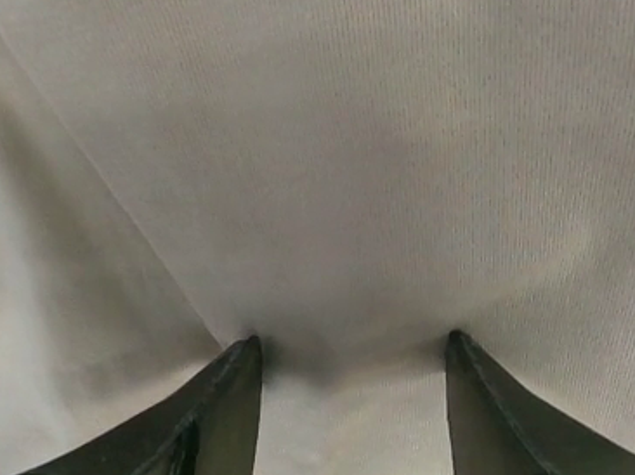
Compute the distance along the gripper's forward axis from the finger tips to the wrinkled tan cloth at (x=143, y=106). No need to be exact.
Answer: Approximately 1cm.
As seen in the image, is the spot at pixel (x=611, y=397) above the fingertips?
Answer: No.
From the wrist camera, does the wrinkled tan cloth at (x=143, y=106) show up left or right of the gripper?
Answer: Left!
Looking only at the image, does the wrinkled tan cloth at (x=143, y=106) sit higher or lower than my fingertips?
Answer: Higher.
